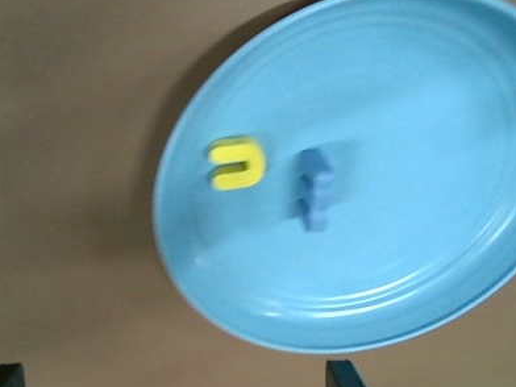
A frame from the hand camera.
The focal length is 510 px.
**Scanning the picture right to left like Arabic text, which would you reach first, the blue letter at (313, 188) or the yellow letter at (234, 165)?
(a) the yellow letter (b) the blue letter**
b

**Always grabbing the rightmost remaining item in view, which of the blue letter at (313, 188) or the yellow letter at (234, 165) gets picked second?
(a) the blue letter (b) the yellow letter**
b

